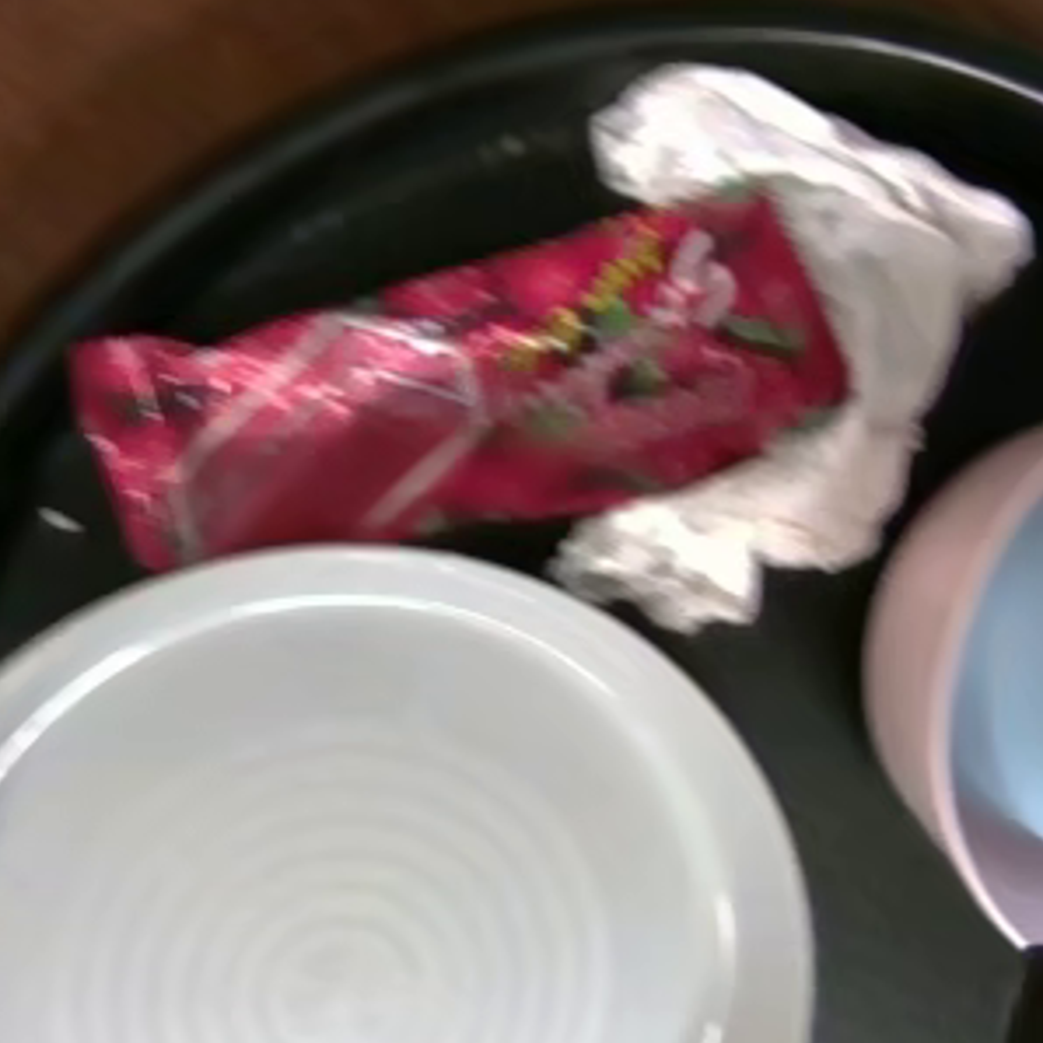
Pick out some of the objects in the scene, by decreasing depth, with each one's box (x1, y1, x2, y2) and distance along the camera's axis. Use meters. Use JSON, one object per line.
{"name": "crumpled white tissue", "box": [553, 66, 1032, 630], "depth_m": 0.211}
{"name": "red snack wrapper", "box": [70, 192, 847, 570], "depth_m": 0.208}

